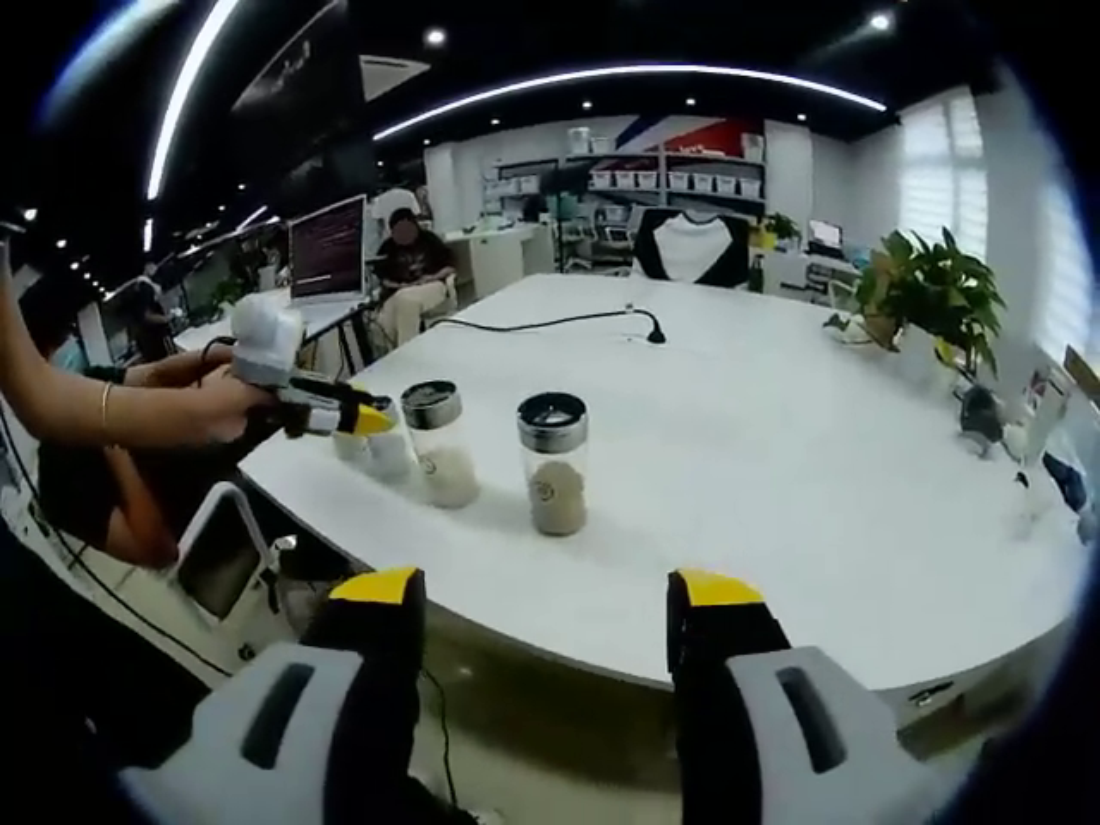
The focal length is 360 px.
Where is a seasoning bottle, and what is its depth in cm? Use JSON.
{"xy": [552, 416], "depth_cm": 26.6}
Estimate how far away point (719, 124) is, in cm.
334.9
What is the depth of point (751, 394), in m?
0.50
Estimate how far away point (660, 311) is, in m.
0.85
